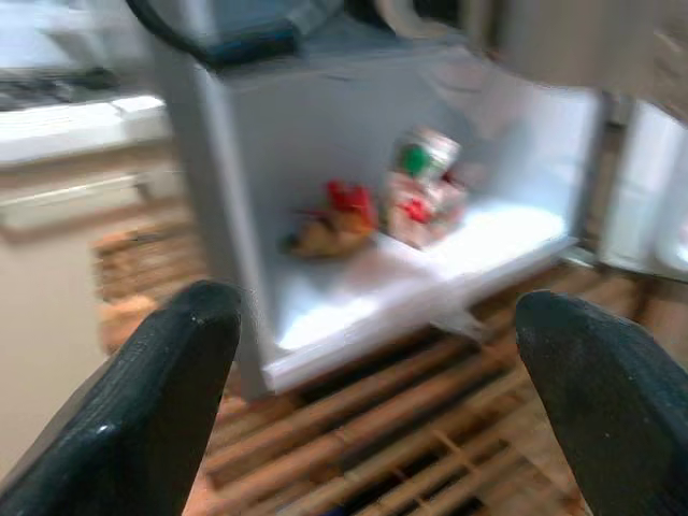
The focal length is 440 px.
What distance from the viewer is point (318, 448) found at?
0.31 metres

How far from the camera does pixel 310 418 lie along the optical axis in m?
0.33

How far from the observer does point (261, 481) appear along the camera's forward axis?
28.3cm

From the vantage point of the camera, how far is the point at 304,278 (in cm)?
39.7

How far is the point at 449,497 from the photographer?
0.32 metres

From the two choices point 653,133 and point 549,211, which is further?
point 549,211

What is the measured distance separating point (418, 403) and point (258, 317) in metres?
0.15

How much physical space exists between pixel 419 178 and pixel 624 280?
24.1cm

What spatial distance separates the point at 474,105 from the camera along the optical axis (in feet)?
1.72

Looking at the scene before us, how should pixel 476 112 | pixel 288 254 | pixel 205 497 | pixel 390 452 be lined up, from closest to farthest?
pixel 205 497, pixel 390 452, pixel 288 254, pixel 476 112

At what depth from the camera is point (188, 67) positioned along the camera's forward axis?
0.705 feet

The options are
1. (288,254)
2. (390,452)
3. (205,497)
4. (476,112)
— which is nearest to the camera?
(205,497)

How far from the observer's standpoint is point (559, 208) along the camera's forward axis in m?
0.47

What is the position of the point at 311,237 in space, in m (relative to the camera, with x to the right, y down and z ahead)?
(-0.035, -0.019, 0.415)

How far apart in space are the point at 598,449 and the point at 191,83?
22.5 centimetres

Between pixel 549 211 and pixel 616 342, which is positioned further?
pixel 549 211

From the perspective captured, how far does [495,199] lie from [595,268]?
12.9 centimetres

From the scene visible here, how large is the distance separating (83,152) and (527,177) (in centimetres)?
56.9

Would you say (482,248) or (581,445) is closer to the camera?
(581,445)

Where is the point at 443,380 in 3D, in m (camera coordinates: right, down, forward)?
(0.080, 0.103, 0.364)

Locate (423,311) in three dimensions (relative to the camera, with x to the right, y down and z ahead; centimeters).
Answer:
(6.6, 4.7, 38.5)

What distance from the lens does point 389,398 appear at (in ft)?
1.15

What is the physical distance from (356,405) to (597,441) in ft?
0.93
